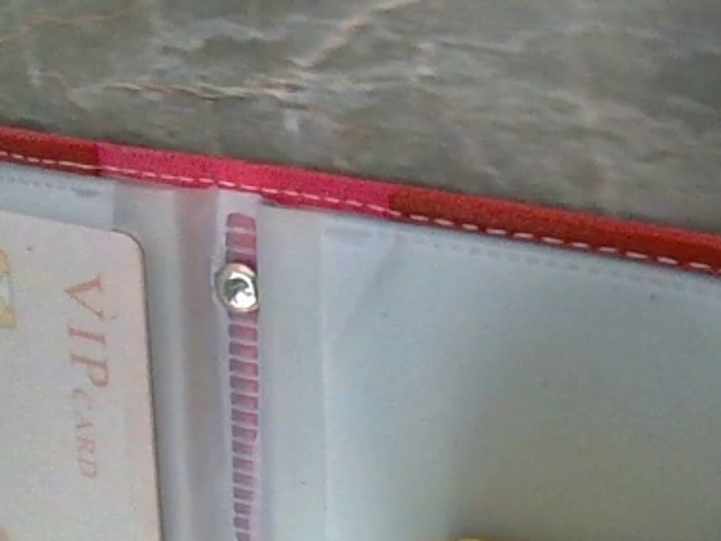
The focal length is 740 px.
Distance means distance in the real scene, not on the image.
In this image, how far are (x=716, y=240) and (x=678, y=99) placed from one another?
0.047ft

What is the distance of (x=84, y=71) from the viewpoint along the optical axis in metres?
0.11

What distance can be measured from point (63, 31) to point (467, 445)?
0.08 meters

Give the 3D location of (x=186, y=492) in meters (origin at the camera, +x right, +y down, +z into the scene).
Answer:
(-0.025, 0.032, 0.111)

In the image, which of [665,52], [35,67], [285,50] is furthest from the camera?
[35,67]

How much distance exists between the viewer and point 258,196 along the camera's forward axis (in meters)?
0.10

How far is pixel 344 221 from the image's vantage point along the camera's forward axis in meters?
0.09

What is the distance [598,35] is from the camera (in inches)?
2.84

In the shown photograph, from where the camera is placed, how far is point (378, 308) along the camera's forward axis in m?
0.09

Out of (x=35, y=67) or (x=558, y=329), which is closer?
(x=558, y=329)

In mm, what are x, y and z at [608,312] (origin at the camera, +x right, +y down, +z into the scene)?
(26, 4, 76)

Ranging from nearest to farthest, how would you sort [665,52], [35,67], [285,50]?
[665,52]
[285,50]
[35,67]

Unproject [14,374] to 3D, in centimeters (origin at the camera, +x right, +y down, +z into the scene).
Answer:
(-5.3, 1.6, 12.1)

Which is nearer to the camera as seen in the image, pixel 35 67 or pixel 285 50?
pixel 285 50

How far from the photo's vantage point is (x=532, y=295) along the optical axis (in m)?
0.08

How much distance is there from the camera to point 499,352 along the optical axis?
83 mm

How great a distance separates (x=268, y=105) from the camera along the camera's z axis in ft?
0.30

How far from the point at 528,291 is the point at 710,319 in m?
0.02

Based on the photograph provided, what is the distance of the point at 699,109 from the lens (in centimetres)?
6.9

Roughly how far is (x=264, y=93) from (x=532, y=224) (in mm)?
37

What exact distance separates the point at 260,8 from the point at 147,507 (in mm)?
74
